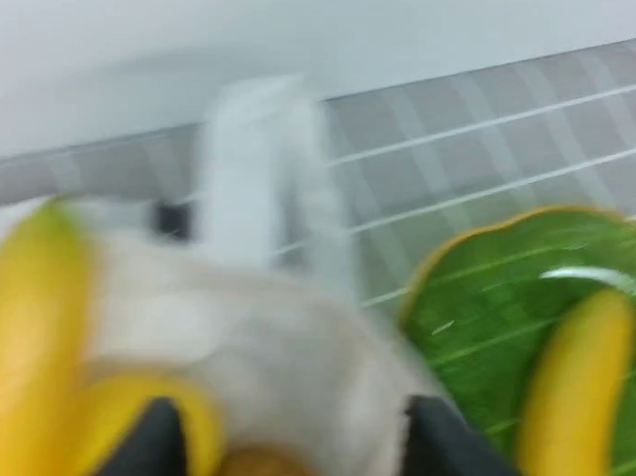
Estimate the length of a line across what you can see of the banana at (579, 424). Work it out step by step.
True size ≈ 4.5 cm
Edge pixels: (521, 421), (615, 426)
Size in pixels = √((615 − 521)² + (426 − 421)²) = 94 px
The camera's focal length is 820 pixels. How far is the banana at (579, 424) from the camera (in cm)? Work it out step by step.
Distance from the camera = focal length × true size ÷ size in pixels = 820 × 4.5 ÷ 94 = 39.3 cm
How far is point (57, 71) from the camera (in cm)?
34.8
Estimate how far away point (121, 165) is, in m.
0.404
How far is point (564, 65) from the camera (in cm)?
54.7
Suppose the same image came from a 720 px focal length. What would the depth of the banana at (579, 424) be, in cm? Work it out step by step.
Distance from the camera = focal length × true size ÷ size in pixels = 720 × 4.5 ÷ 94 = 34.5 cm
